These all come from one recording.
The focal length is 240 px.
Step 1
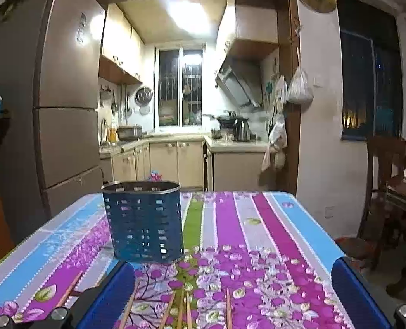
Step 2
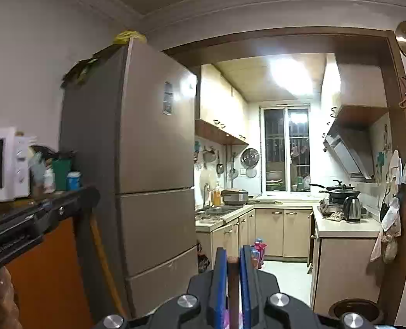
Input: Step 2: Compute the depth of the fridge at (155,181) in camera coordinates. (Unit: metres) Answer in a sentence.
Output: The fridge at (155,181) appears at a camera distance of 1.09 m.
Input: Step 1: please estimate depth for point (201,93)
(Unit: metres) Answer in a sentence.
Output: Measured from the camera, point (201,93) is 3.72 m away.
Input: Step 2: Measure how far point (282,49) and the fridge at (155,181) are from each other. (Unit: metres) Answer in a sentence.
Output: The actual distance between point (282,49) and the fridge at (155,181) is close to 1.27 m.
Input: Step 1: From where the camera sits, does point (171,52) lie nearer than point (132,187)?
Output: No
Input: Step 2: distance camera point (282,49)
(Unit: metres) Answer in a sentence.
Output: Point (282,49) has a depth from the camera of 1.51 m.
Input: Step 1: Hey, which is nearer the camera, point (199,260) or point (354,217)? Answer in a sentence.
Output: The nearer to the camera, of point (199,260) and point (354,217), is point (199,260).
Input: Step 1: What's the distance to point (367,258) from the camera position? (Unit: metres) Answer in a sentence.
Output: Point (367,258) lies at roughly 1.34 m from the camera.
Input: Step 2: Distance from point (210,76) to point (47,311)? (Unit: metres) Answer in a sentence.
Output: The distance separating point (47,311) and point (210,76) is roughly 2.30 m.
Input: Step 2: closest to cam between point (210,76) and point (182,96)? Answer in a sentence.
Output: Of point (210,76) and point (182,96), the shallower in depth is point (182,96).
